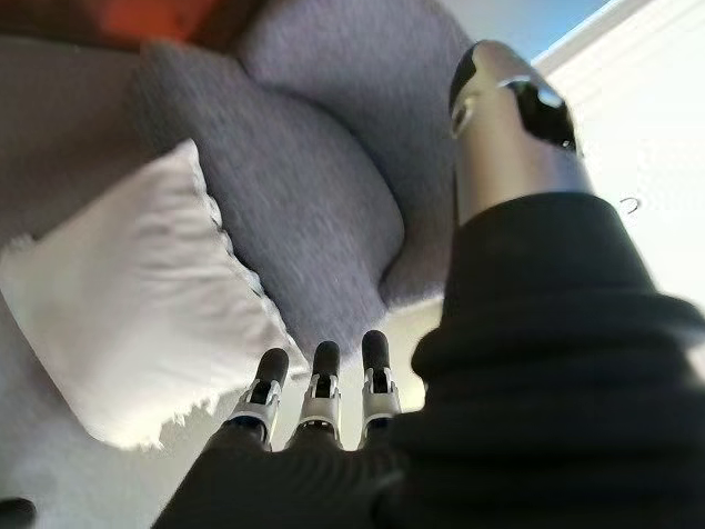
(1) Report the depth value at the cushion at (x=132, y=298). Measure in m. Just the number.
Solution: 0.457
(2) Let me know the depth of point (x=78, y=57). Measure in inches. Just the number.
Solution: 35.3
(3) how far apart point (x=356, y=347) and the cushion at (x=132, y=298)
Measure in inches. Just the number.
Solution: 13.4
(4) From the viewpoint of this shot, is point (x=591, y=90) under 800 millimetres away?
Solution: no
